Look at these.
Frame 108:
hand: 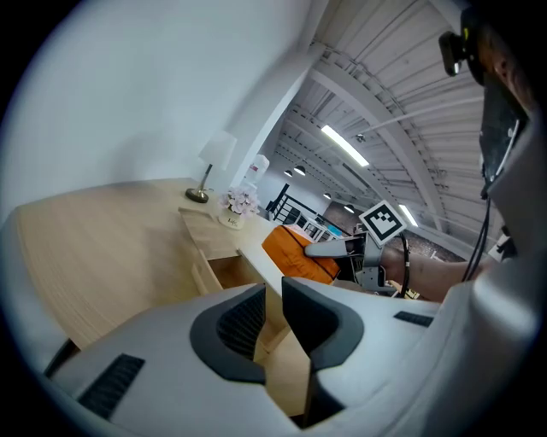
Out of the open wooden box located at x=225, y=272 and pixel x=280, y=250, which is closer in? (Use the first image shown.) pixel x=280, y=250
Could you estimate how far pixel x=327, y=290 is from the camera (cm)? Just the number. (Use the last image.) 7.7
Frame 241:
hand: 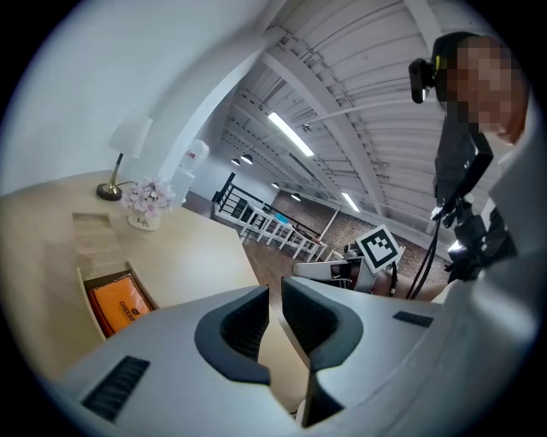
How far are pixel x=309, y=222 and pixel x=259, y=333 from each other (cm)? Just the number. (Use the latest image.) 453.7
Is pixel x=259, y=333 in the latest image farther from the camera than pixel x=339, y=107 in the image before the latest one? No
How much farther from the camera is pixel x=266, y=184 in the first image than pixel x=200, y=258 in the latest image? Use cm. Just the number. 442.2
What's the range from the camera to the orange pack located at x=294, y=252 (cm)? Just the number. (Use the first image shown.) 25.0
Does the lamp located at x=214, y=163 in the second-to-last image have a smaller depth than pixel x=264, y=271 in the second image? Yes
